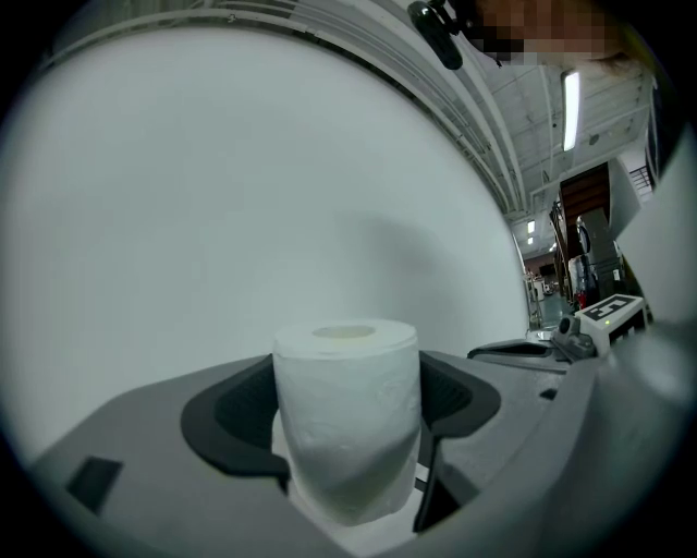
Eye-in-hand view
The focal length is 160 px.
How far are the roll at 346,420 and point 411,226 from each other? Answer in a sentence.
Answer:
distance from the roll at 346,420 to point 411,226 is roughly 28.7 centimeters
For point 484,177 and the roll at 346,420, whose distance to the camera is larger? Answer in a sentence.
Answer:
Of point 484,177 and the roll at 346,420, the more distant from the viewpoint is point 484,177.
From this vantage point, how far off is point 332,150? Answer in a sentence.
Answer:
In this image, the depth of point 332,150 is roughly 22.2 centimeters.
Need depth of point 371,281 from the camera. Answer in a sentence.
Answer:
Along the camera's viewing axis, point 371,281 is 20.6 centimeters out.
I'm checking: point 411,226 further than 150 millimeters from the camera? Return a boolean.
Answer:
True
